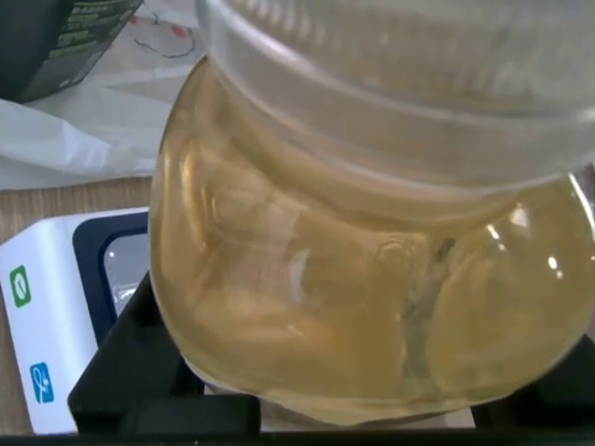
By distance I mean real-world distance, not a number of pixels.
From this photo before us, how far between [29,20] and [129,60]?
0.14m

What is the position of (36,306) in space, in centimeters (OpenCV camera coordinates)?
(-11.6, 3.7, 17.5)

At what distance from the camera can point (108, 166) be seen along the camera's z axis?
0.24m

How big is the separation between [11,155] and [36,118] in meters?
0.02

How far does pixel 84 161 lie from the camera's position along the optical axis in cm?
22.2

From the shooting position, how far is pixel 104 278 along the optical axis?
7.70 inches

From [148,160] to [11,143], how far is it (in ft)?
0.26

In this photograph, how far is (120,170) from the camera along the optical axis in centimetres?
24.7

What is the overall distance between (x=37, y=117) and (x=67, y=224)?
0.06m

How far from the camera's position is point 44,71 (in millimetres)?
217

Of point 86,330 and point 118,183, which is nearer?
point 86,330

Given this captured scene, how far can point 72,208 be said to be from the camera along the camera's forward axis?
0.813 feet

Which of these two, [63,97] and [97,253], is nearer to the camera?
[97,253]

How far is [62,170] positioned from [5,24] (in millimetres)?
74

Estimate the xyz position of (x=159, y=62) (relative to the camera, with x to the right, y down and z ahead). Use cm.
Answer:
(-12.2, -14.1, 34.9)

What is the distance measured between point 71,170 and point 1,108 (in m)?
0.04

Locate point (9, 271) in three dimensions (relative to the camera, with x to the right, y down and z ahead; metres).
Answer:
(-0.135, 0.023, 0.183)

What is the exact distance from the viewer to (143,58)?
1.093 feet

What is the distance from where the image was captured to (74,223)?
0.19 meters

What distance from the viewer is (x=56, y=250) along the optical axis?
18.3 cm

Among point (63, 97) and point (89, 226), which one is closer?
point (89, 226)
